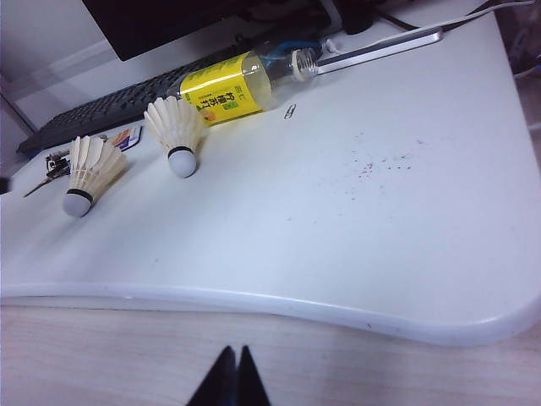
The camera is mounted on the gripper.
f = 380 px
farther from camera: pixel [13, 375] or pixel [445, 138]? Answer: Pixel [13, 375]
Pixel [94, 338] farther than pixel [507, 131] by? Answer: 4.2 inches
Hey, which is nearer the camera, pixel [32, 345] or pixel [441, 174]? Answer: Pixel [441, 174]
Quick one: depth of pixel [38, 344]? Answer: 14.9 inches
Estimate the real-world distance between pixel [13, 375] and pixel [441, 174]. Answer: 16.1 inches
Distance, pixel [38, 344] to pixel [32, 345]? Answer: 0.3 inches
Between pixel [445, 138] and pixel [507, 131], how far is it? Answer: 1.4 inches
